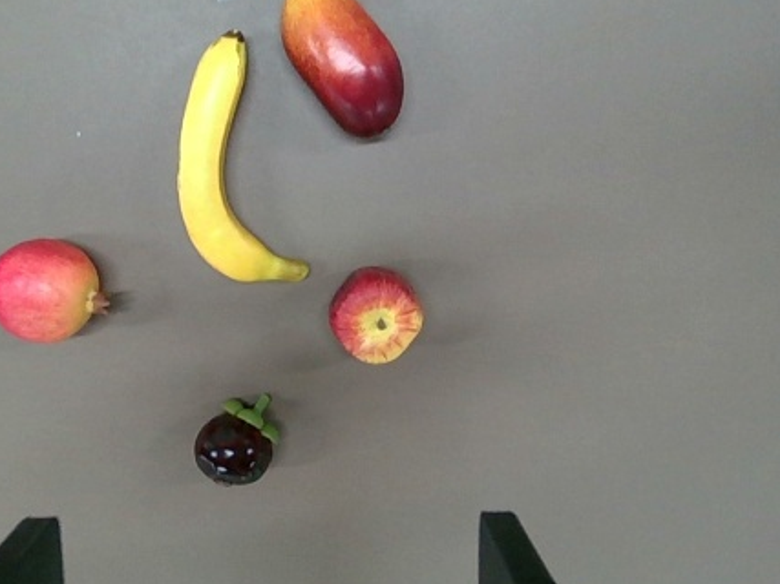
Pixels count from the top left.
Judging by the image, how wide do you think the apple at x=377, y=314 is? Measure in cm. ~6.5 centimeters
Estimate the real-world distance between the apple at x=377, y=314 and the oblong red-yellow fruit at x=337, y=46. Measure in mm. ~188 millimeters
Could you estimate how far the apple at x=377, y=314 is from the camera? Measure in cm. ~50.9 centimeters
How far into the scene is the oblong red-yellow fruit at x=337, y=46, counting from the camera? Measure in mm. ~478 millimeters
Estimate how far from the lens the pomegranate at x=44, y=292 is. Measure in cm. ~49.9 centimeters
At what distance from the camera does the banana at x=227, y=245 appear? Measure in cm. ~52.9 centimeters
